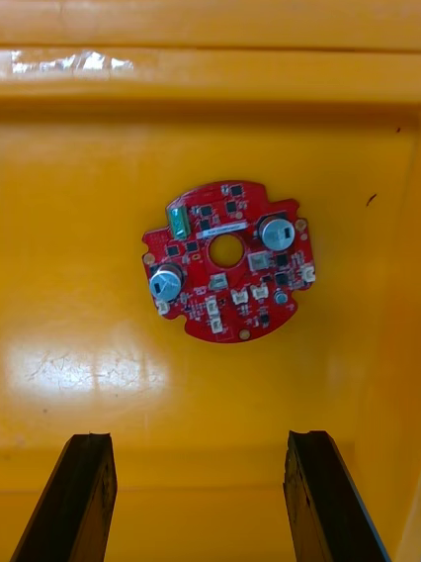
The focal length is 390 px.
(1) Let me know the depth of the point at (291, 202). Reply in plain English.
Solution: Depth: 20.5 centimetres.
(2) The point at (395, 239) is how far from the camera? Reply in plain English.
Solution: About 22.2 centimetres from the camera.
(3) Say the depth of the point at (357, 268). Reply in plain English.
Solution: 22.9 centimetres from the camera.
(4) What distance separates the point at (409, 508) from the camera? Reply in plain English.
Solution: The point at (409, 508) sits about 22.7 centimetres away.
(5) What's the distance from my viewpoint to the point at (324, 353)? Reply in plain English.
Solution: The camera is 25.2 centimetres from the point at (324, 353).
